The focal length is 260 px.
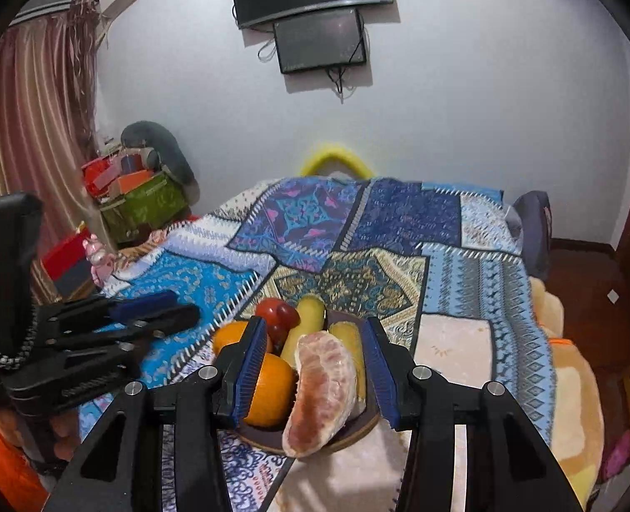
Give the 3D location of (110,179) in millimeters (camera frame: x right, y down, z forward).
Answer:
(-1214, -464, 1124)

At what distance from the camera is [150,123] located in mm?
1159

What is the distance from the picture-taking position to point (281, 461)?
0.17 meters

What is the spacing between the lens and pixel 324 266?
0.41 metres

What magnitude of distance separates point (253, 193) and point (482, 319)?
496 mm

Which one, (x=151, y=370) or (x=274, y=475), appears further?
(x=151, y=370)

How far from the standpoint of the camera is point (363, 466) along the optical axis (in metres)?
0.16

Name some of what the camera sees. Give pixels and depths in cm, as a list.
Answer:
- peeled pomelo segment (324, 394): 16.9 cm
- dark bowl (364, 425): 17.7 cm
- banana (306, 319): 28.0 cm
- patterned bedspread (466, 277): 33.1 cm

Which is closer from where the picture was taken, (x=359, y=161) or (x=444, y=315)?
(x=444, y=315)

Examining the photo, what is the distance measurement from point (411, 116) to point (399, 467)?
4.061 feet

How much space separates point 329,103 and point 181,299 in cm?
109.4

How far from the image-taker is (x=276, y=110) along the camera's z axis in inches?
44.50

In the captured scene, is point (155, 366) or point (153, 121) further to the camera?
point (153, 121)

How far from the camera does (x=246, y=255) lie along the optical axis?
434mm

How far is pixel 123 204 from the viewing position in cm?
112.7

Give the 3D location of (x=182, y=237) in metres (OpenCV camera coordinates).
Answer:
(-0.276, -0.039, 0.489)

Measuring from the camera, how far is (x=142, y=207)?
1199 millimetres

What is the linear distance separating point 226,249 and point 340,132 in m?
0.94
